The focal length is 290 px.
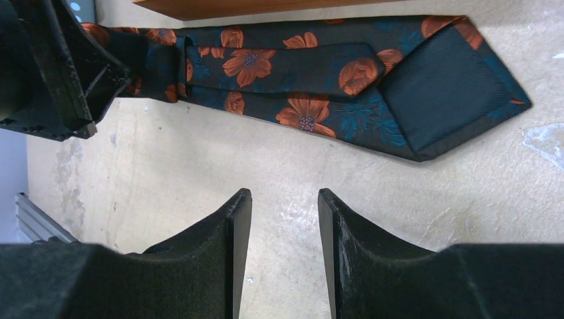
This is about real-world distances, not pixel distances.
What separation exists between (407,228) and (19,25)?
0.742ft

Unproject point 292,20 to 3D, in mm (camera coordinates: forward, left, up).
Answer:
(202, -3, 102)

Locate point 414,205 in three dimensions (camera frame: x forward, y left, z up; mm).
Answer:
(168, -74, -24)

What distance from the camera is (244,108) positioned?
0.744 feet

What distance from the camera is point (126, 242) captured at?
36.3 cm

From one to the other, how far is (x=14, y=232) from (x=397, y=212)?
81.5 cm

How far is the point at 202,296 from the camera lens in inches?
2.56

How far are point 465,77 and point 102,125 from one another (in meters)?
0.40

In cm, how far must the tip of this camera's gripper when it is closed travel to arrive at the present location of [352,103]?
7.1

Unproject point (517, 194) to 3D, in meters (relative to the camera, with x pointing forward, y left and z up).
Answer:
(0.140, -0.113, -0.015)

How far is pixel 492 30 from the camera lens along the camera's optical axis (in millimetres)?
140

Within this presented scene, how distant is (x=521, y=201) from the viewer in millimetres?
140

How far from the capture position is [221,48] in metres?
0.23

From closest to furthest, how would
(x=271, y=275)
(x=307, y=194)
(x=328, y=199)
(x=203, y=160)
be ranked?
(x=328, y=199) → (x=307, y=194) → (x=271, y=275) → (x=203, y=160)

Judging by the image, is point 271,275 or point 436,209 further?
point 271,275

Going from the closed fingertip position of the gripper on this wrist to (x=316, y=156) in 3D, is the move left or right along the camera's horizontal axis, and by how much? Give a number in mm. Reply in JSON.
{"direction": "right", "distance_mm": 21}

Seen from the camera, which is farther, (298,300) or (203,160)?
(203,160)

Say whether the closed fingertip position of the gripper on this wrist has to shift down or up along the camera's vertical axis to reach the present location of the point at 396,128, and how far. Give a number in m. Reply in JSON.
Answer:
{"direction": "up", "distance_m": 0.035}

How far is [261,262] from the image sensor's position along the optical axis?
23.9cm

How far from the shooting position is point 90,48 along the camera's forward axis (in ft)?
0.64

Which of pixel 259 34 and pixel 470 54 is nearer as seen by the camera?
pixel 470 54

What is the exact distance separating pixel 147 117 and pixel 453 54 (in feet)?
0.95

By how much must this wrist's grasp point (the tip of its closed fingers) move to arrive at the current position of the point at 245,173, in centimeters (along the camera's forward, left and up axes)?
(9.0, 3.4, 0.8)

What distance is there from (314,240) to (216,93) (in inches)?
5.59

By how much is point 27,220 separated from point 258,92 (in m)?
0.64

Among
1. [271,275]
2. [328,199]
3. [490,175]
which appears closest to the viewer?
[328,199]

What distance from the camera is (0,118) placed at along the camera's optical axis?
0.15m
